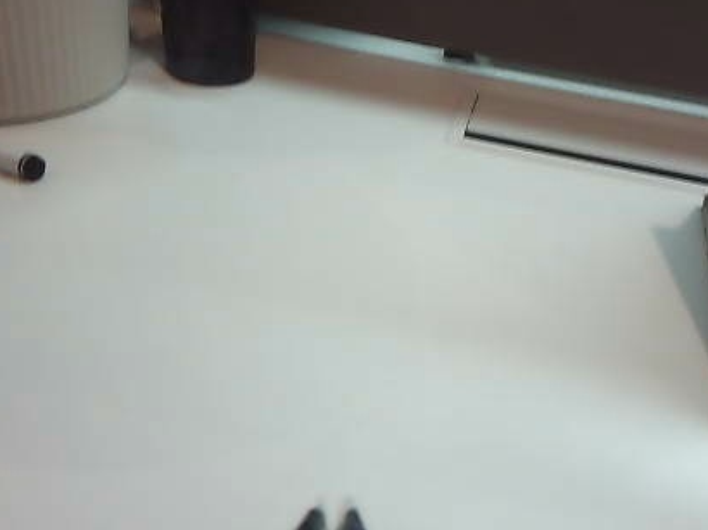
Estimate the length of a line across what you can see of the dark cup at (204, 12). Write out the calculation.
Actual size ≈ 7.1 cm
Opposite edges: (161, 12), (252, 12)
Size in pixels = 252 − 161 = 91 px
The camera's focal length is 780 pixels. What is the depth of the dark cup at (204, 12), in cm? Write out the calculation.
Depth = focal length × actual size / size in pixels = 780 × 7.1 / 91 = 60.9 cm
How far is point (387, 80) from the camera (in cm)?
70.2
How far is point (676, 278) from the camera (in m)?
0.484
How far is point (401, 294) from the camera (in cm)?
43.9
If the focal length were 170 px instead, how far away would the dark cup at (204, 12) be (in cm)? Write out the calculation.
Depth = focal length × actual size / size in pixels = 170 × 7.1 / 91 = 13.3 cm
